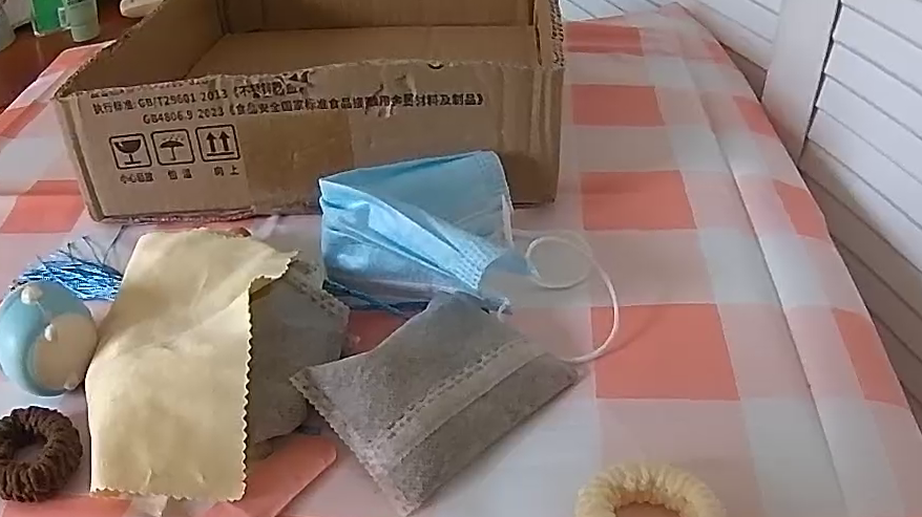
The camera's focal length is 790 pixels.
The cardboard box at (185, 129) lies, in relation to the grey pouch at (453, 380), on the left side of it in the image.
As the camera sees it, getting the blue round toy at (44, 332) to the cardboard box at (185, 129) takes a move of 0.022 m to the right, 0.097 m up and 0.076 m forward.
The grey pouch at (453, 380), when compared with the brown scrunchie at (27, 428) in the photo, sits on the right.
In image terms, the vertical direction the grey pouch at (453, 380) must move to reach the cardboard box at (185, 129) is up.
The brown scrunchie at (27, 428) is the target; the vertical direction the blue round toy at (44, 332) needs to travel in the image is down.
